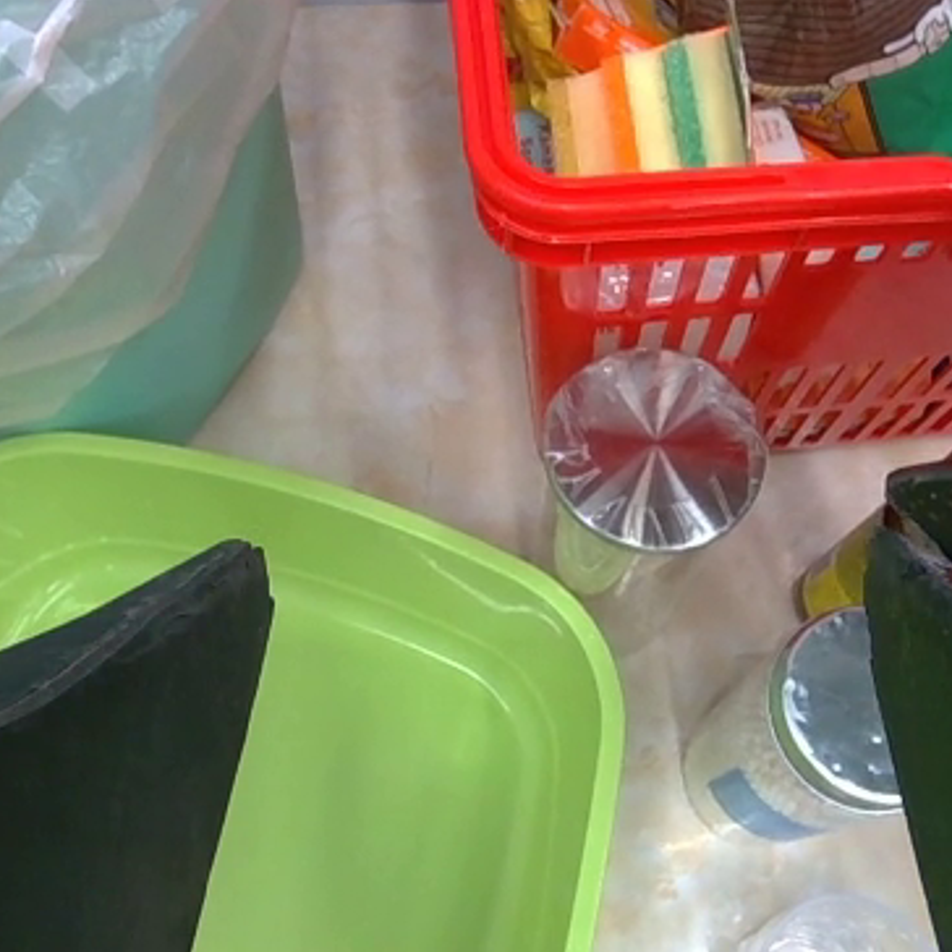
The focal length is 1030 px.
Moving the silver-lidded jar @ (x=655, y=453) toward the lime-green tray @ (x=411, y=861): is that a move to the left or to the right in this view?
Answer: Left.
As seen in the frame, should the lime-green tray @ (x=411, y=861) be carried up or down to reach the silver-lidded jar?
Answer: Up.
Along the gripper's pointing axis, does a displacement of 0.02 m bring the fingertips beyond the plane level with the lime-green tray @ (x=411, y=861)?
Answer: Nope.
